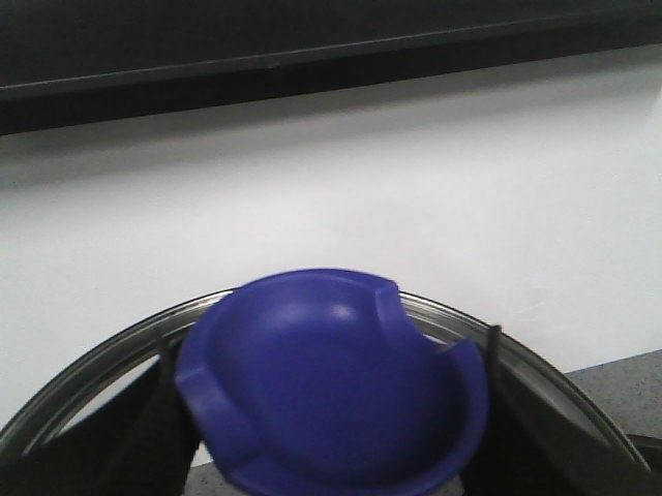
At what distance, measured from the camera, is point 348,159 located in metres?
0.37

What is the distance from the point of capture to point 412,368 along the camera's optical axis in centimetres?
9.9

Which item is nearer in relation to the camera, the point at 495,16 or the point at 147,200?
the point at 495,16

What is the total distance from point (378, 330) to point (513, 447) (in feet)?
0.12

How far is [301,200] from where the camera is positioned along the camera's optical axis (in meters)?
0.37

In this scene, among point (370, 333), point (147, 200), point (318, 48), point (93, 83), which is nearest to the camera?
point (370, 333)

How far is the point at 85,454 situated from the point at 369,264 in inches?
13.65

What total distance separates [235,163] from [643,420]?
383 millimetres

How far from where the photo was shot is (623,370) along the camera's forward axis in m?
0.46

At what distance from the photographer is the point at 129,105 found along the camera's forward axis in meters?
0.25

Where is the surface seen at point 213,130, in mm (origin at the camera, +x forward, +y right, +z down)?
(337, -79, -63)

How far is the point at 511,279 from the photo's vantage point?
0.45 m

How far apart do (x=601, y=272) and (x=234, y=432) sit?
46.1 centimetres

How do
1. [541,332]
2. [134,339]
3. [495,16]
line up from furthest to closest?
[541,332]
[495,16]
[134,339]

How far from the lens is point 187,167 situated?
0.34 metres

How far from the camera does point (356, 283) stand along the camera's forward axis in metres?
0.11

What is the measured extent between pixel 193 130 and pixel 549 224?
0.30 metres

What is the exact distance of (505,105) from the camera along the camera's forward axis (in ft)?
1.24

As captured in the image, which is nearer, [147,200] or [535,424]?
[535,424]

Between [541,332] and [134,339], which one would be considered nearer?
[134,339]

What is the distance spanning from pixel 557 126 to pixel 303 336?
0.35 metres

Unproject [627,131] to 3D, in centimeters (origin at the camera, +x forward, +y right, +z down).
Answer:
(40.9, 23.6, -7.5)

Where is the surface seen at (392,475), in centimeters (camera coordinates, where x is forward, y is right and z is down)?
(8.4, 1.0, 4.1)
